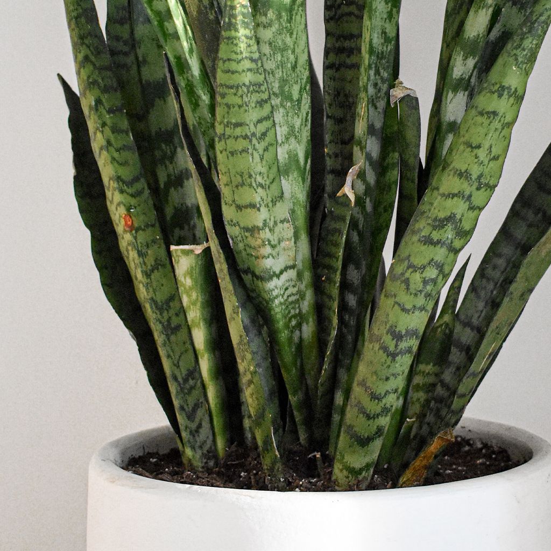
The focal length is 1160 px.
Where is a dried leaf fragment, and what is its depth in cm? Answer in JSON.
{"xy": [425, 460], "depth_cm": 61.3}
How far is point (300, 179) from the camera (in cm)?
61.6
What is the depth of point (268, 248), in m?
0.587
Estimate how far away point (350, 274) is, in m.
0.650
